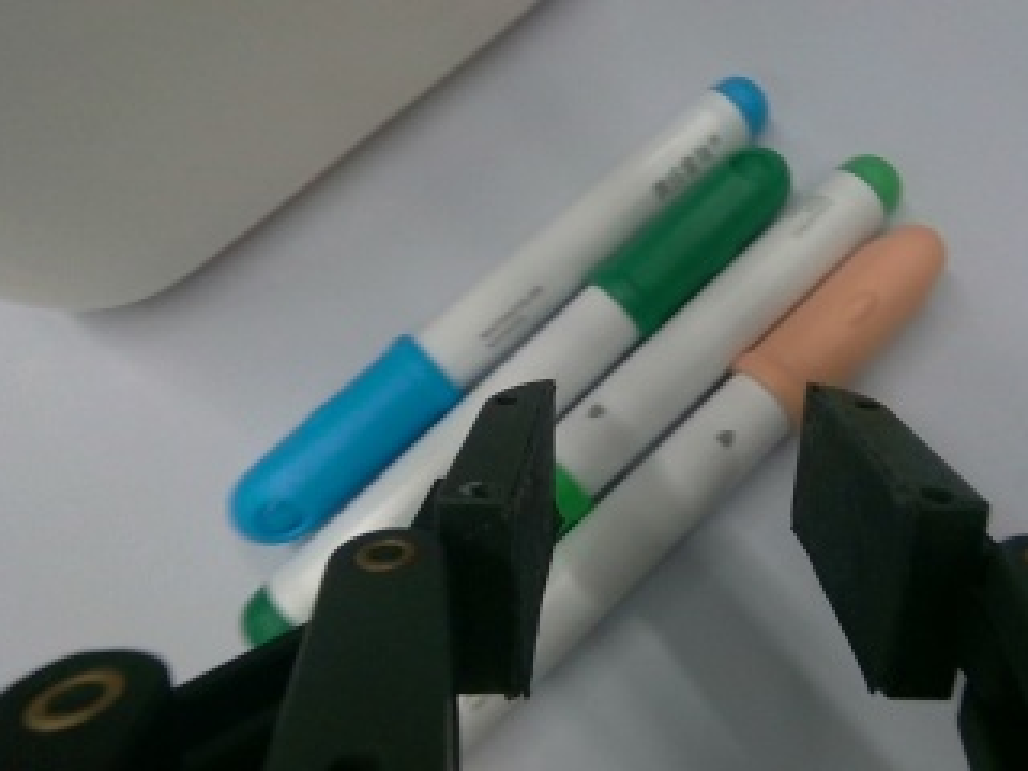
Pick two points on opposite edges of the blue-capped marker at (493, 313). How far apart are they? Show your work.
Physical size ≈ 13.4 cm
Edge pixels: (245, 531), (753, 87)
Size in pixels = √((753 - 245)² + (531 - 87)²) = 675 px
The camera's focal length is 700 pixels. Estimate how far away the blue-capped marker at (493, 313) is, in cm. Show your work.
Depth = focal length × physical size / size in pixels = 700 × 13.4 / 675 = 13.9 cm
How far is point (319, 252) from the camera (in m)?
0.16
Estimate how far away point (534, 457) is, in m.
0.08
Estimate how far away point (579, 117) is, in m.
0.16
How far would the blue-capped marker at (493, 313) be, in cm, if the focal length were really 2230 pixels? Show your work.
Depth = focal length × physical size / size in pixels = 2230 × 13.4 / 675 = 44.3 cm
